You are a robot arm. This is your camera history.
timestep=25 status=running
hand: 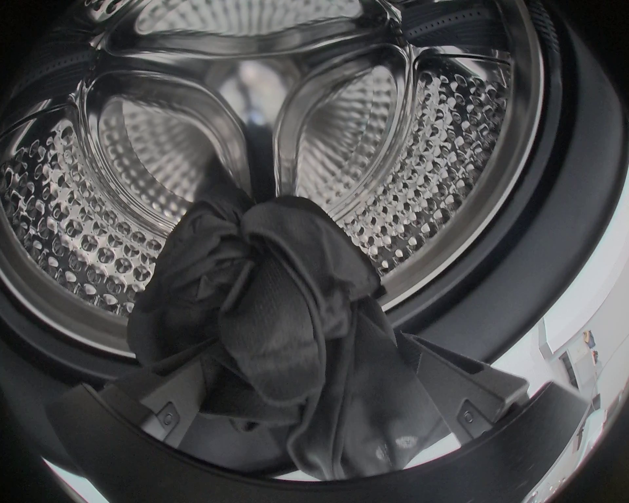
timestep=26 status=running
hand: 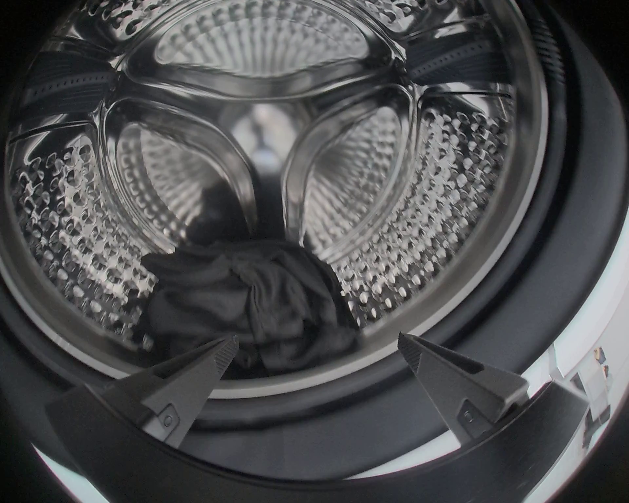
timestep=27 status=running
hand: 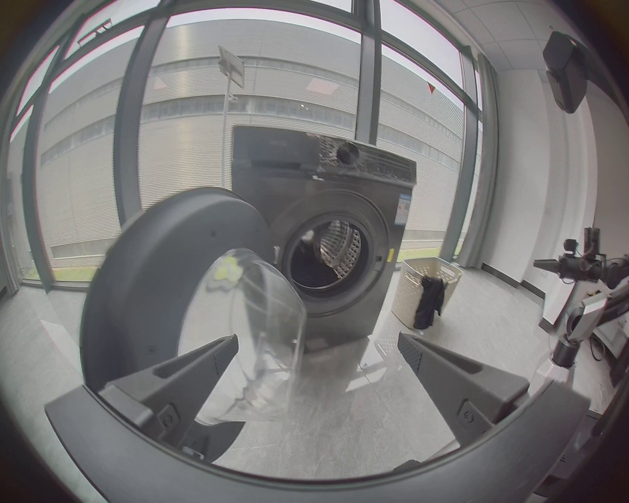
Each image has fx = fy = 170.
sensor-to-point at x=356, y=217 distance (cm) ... 51.3
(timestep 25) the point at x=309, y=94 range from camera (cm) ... 15.5
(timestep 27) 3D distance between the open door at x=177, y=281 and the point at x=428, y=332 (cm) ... 116.0
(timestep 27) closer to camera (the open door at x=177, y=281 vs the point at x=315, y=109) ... open door at x=177, y=281
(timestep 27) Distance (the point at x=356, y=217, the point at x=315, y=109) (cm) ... 84.9
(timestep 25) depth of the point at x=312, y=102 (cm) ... 16.6
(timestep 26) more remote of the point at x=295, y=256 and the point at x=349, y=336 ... point at x=295, y=256
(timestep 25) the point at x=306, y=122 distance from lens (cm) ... 18.5
